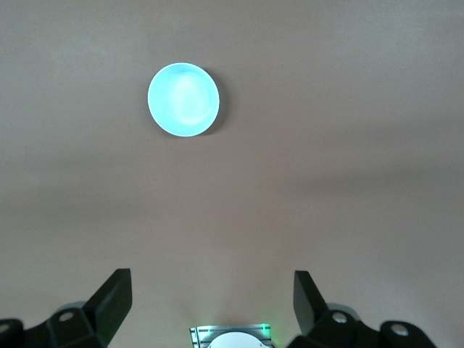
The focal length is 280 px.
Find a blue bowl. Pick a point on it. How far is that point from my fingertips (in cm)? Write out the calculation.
Where the fingertips would meet: pixel (215, 277), depth: about 16.4 cm
Blue bowl: pixel (183, 90), depth: about 49.8 cm
Ahead = object depth - fingertip depth = 49.8 - 16.4 = 33.4 cm
Right of the fingertips: about -7.9 cm
Down from the fingertips: about -20.9 cm
Total distance = sqrt(ahead^2 + right^2 + down^2) = sqrt(33.4^2 + (-7.9)^2 + (-20.9)^2) = 40.2 cm
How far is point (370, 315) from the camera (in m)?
0.66
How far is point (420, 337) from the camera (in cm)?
9.3
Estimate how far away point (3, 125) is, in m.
0.53
